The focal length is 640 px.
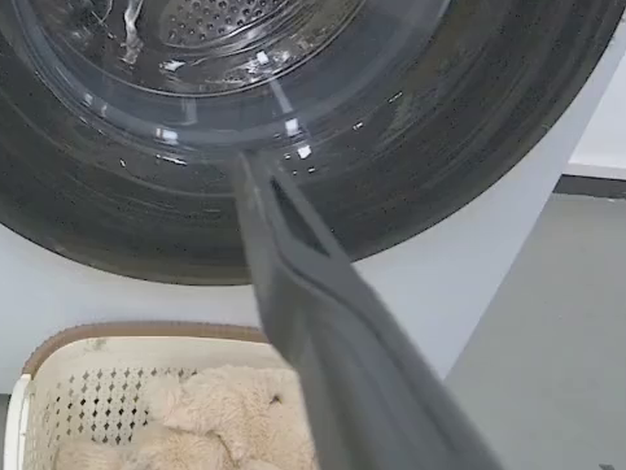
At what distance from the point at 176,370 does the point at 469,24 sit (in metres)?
0.37

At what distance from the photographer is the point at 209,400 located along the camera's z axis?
1.812 feet

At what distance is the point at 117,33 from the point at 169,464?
0.35 meters

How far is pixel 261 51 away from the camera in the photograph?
0.50 m

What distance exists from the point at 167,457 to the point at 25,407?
0.412ft

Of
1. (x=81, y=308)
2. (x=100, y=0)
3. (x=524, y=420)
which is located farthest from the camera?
(x=524, y=420)

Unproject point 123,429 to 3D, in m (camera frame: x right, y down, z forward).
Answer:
(-0.176, 0.184, 0.603)

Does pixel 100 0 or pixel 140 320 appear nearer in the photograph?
pixel 100 0

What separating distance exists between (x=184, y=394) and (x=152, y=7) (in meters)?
0.32

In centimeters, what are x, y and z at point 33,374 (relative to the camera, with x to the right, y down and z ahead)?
(-22.5, 11.9, 50.2)

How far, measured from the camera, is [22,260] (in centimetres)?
51.1

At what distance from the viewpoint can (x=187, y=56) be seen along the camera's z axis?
0.49 meters

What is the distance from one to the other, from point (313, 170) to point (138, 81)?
0.15 metres

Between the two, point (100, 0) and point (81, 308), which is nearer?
point (100, 0)

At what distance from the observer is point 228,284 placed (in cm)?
53.2

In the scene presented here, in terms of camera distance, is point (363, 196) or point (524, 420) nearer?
point (363, 196)

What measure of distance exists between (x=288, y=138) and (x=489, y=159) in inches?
5.69

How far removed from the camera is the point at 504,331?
0.99 meters

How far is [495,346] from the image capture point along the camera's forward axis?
954 mm

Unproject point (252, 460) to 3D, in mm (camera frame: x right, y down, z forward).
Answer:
(-50, 175, 531)

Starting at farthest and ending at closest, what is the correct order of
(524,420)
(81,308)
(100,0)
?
(524,420) → (81,308) → (100,0)

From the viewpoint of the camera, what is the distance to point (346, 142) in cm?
51.2

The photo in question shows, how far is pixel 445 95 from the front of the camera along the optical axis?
499 mm
